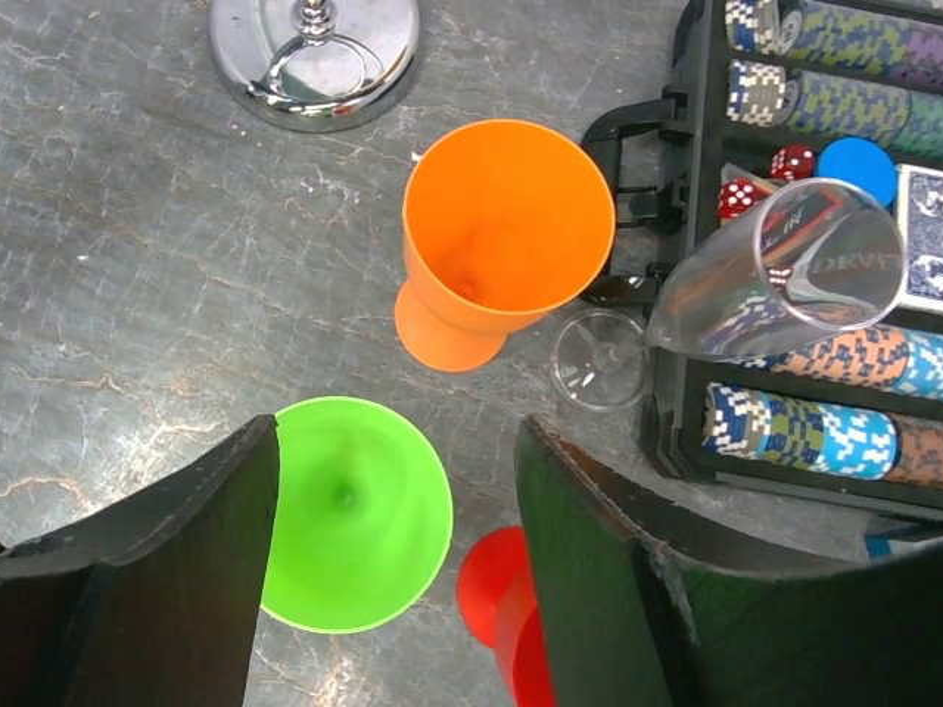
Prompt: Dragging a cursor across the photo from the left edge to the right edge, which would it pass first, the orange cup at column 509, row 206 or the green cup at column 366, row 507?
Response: The green cup.

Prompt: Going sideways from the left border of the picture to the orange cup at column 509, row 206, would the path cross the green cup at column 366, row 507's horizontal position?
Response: Yes.

